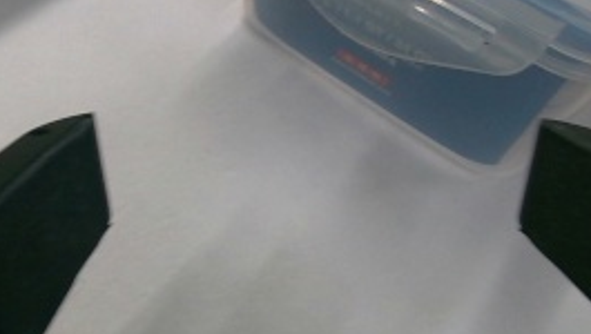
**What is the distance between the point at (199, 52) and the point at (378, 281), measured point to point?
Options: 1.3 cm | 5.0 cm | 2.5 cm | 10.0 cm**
10.0 cm

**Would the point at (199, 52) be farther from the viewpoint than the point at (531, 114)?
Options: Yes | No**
Yes

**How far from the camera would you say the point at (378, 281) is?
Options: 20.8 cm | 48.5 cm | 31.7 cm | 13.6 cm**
13.6 cm

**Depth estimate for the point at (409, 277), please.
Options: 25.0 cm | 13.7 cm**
13.7 cm

